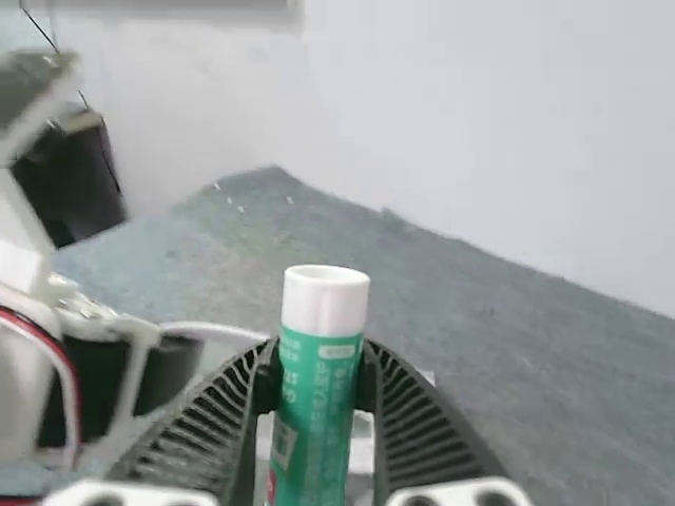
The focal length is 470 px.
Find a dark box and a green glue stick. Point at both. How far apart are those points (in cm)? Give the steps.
Dark box: pixel (74, 170), depth: about 124.0 cm
Green glue stick: pixel (317, 369), depth: about 11.1 cm
Offset across the image: about 74.5 cm
Depth offset = 124.0 - 11.1 = 112.9 cm
Distance = sqrt(offset across the image^2 + depth offset^2) = sqrt(74.5^2 + 112.9^2) = 135.3 cm
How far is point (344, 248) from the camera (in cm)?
57.1
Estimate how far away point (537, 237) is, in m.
0.51
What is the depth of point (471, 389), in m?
0.38
